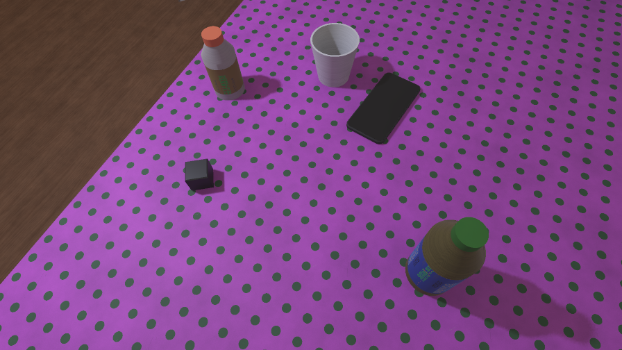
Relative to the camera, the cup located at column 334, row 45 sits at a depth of 23.8 in.
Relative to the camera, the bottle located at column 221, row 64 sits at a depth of 21.1 in.
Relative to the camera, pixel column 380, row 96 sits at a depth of 23.2 in.
